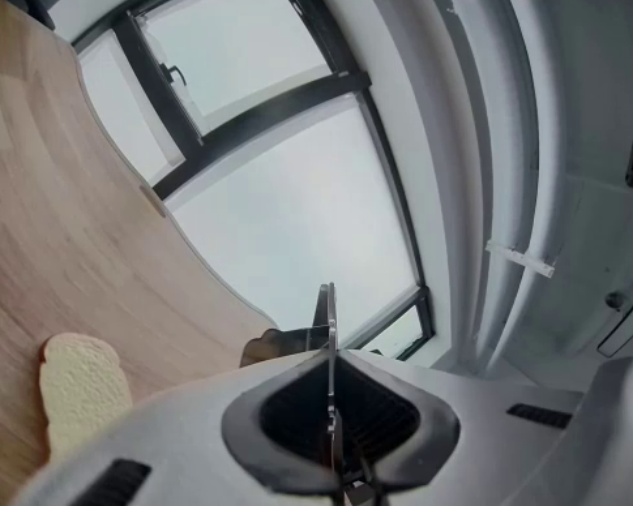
nearer the camera, the spot at (219, 305) or the spot at (414, 149) ... the spot at (219, 305)
depth margin the spot at (375, 222) over the spot at (307, 196) ... 21.7 centimeters
farther object (the spot at (495, 158) | the spot at (326, 253)) ... the spot at (326, 253)
the spot at (461, 188) depth from viewpoint ... 96.4 centimeters
